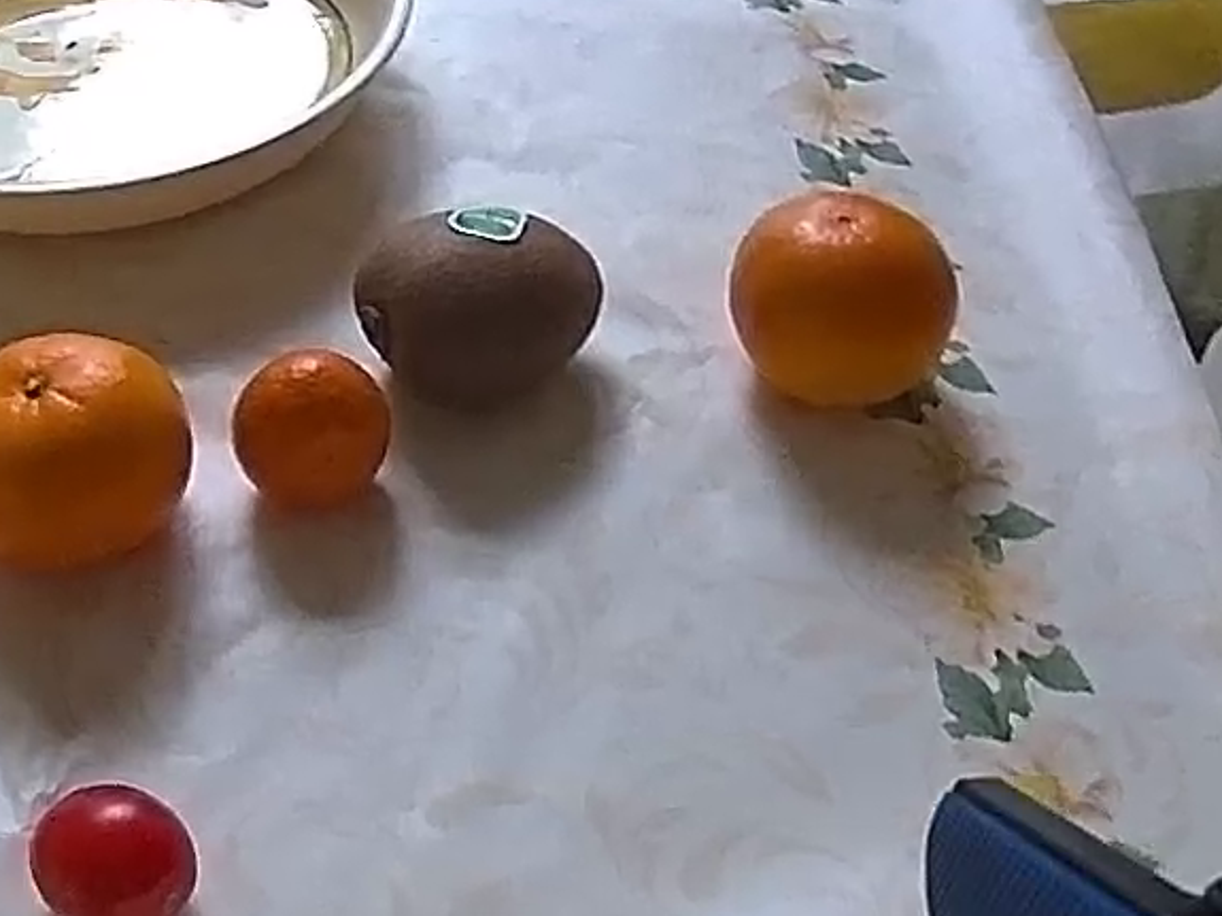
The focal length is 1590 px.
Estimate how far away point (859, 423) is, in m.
0.39
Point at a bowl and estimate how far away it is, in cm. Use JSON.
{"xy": [98, 45], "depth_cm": 50.2}
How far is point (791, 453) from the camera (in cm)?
38.6
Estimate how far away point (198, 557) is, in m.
0.36
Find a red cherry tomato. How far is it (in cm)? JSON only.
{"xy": [111, 859], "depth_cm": 28.6}
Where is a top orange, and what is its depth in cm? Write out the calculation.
Pixel: (842, 283)
Edges: (730, 298), (957, 298)
Size in pixels = 957 - 730 = 227 px
True size ≈ 5.7 cm
Depth = focal length * true size / size in pixels = 1590 * 5.7 / 227 = 39.9 cm
